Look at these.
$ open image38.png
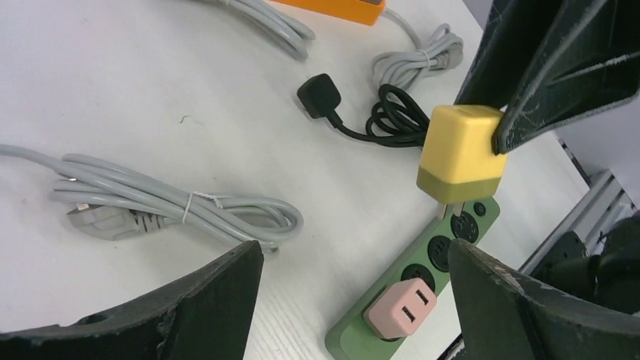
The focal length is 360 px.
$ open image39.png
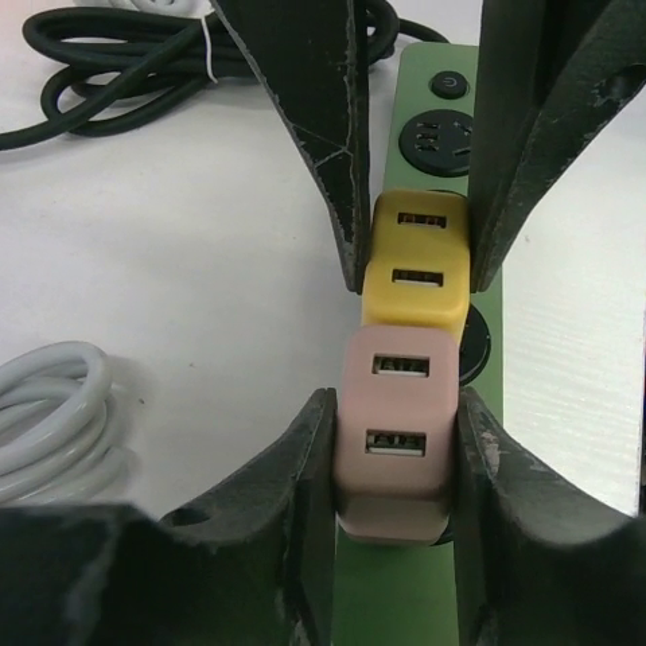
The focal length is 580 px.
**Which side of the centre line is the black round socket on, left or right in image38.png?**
right

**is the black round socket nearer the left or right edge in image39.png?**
right

